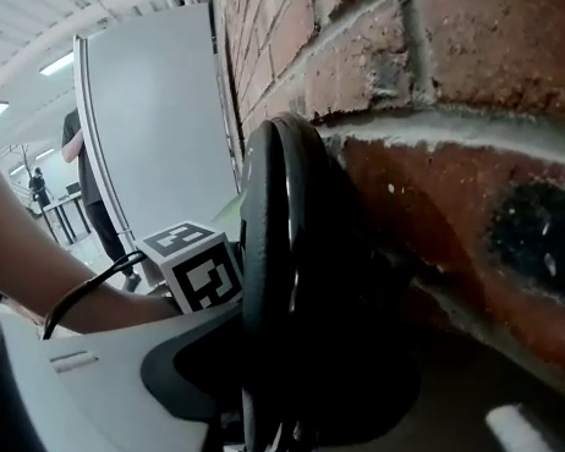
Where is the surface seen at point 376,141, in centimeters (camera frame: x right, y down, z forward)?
(4.2, -3.8, 7.2)

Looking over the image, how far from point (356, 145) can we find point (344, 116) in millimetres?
21

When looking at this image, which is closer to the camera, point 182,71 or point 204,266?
point 204,266

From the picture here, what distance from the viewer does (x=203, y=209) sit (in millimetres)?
701

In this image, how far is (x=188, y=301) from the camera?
12.6 cm

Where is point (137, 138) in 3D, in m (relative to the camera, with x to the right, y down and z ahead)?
(-0.517, -0.303, 0.510)

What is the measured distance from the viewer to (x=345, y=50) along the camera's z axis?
6.6cm

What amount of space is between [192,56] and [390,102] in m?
0.75

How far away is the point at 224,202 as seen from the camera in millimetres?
716

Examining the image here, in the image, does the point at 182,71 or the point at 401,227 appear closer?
the point at 401,227

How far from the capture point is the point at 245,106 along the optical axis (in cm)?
43.5

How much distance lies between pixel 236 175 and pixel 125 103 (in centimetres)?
49.8

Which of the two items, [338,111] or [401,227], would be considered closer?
[401,227]

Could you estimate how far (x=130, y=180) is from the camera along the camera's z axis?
0.56m

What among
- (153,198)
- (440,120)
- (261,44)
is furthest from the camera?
(153,198)

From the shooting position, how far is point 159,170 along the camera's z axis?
1.916 feet

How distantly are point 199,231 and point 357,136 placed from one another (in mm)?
145

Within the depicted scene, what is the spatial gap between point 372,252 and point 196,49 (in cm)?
79.1

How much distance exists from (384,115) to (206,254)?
5.76 inches

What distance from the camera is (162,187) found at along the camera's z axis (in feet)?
2.01

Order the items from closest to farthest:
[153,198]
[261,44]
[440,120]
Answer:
1. [440,120]
2. [261,44]
3. [153,198]

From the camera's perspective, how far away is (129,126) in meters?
0.48

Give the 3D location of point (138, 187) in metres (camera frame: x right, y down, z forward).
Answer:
(-0.544, -0.137, 0.582)
